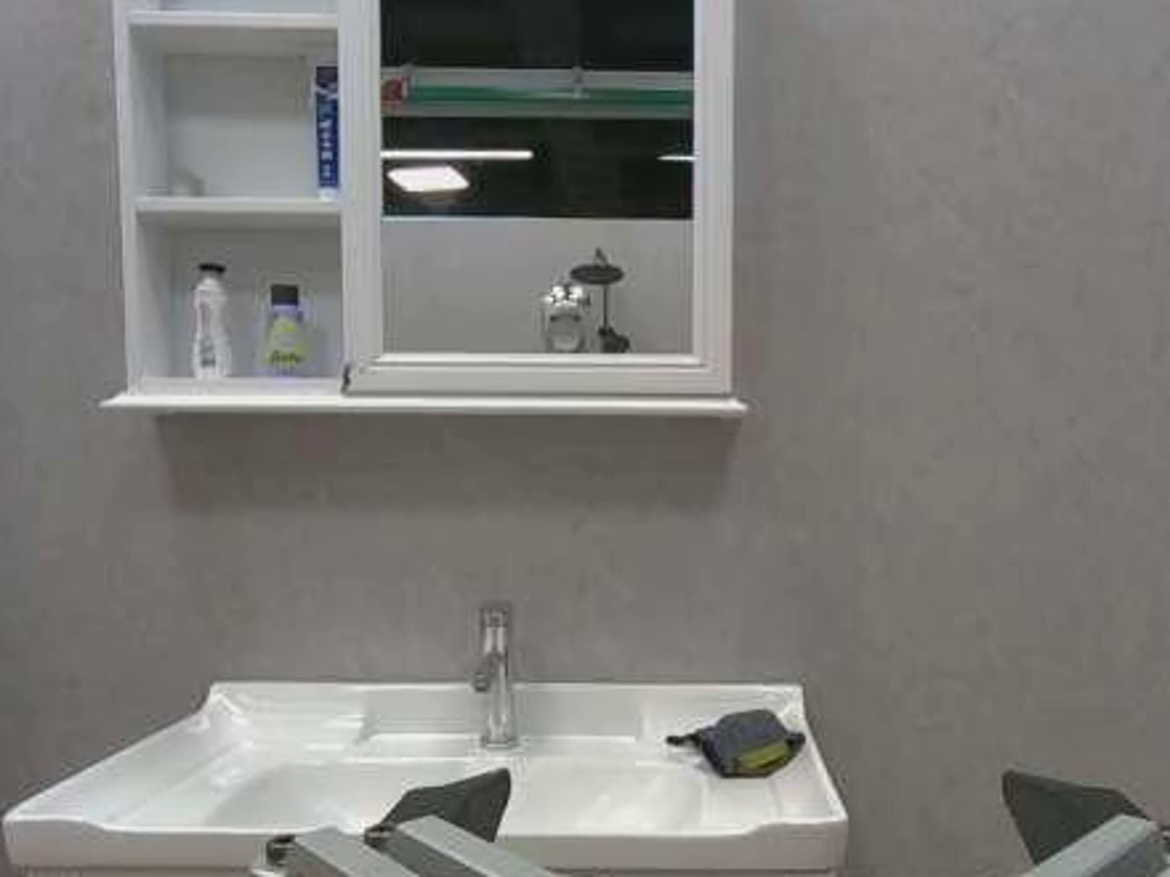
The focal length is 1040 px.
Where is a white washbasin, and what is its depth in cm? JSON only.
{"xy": [275, 756], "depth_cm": 130.5}
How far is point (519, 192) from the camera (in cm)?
128.8
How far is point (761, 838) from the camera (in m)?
0.96
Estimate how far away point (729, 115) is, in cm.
126.6
